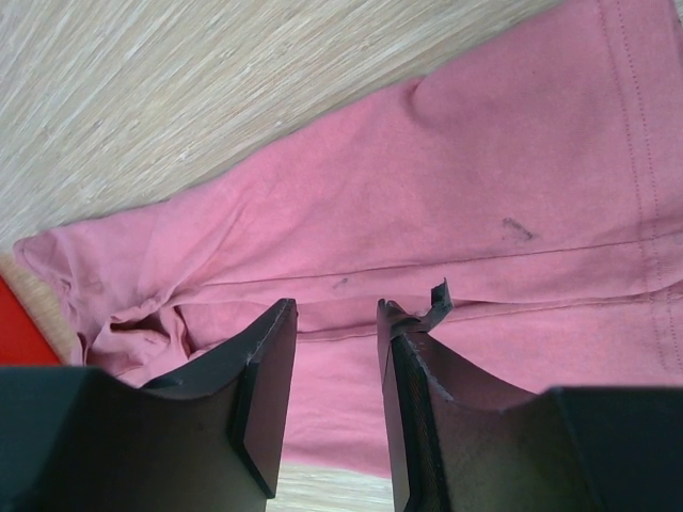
Tell me the distance from the camera to the surface at (88, 179). In inches, please. ~16.2 inches
Which has more distance from the camera: the surface at (398, 357) or the surface at (485, 81)? The surface at (485, 81)
How much more distant from the viewpoint is the surface at (593, 381) than the surface at (615, 146)? In inches, please. ~1.4 inches
Which sits closer to the camera, the surface at (551, 46) or the surface at (559, 328), in this frame? The surface at (551, 46)
How far apart, point to point, are the surface at (593, 381) and the surface at (88, 179)? In inches, please. ~17.9 inches
